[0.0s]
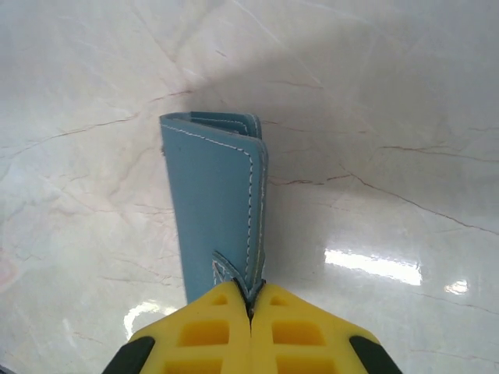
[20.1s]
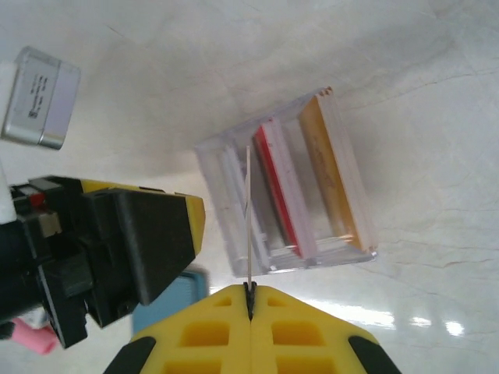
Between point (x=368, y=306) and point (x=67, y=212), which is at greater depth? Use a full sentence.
Given point (x=368, y=306) and point (x=67, y=212), the farther one from the lens is point (x=368, y=306).
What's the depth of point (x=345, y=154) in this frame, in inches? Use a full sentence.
The camera sees point (x=345, y=154) at a depth of 6.4 in.
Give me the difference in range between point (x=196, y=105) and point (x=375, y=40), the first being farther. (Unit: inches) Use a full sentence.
Point (x=196, y=105) sits deeper in the scene than point (x=375, y=40), by 2.1 in.
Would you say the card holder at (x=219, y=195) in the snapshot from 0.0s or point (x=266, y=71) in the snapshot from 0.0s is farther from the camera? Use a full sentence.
Of the pair the card holder at (x=219, y=195) in the snapshot from 0.0s and point (x=266, y=71) in the snapshot from 0.0s, the one farther out is point (x=266, y=71) in the snapshot from 0.0s.
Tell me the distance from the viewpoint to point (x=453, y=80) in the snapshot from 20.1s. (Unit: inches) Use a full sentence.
Measured from the camera, point (x=453, y=80) in the snapshot from 20.1s is 8.0 in away.
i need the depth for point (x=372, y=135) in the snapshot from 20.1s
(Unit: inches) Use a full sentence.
Point (x=372, y=135) in the snapshot from 20.1s lies at roughly 8.8 in from the camera.
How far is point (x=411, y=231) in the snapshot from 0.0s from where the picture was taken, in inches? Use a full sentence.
From the lens, point (x=411, y=231) in the snapshot from 0.0s is about 4.7 in away.
